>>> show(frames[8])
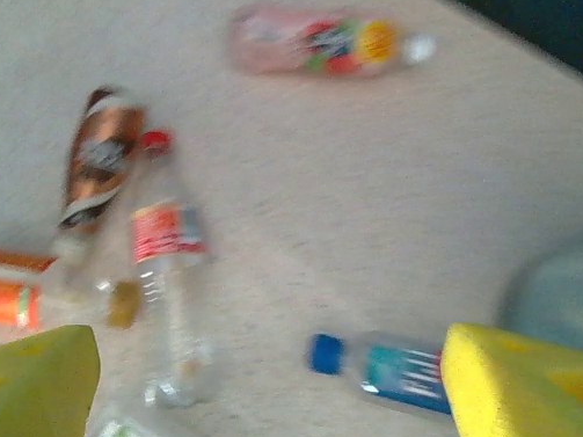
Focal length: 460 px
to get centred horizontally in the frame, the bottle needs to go left.
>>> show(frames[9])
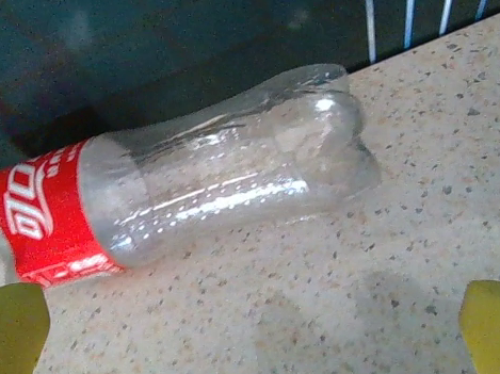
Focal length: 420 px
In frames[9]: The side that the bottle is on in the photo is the left.
